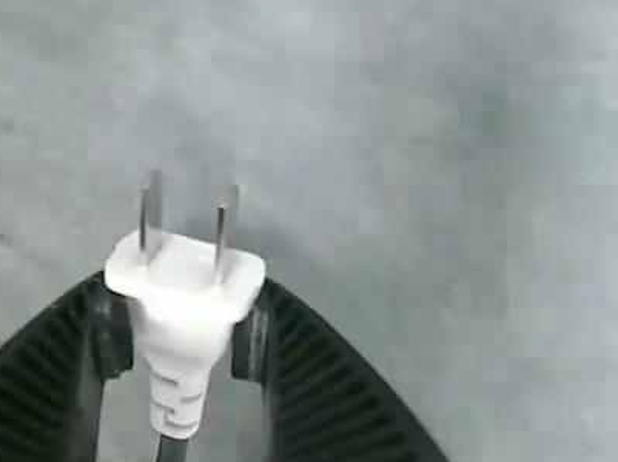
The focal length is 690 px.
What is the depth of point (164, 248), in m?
0.114
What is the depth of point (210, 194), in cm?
14.0
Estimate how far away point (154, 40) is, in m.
0.124
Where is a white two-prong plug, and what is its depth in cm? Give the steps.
Location: (188, 288)
Endpoints: (105, 268), (231, 325)
Apparent size = sqrt((231 - 105)^2 + (325 - 268)^2) = 138 px
Actual size ≈ 2.2 cm
Depth = focal length * actual size / apparent size = 690 * 2.2 / 138 = 11.0 cm
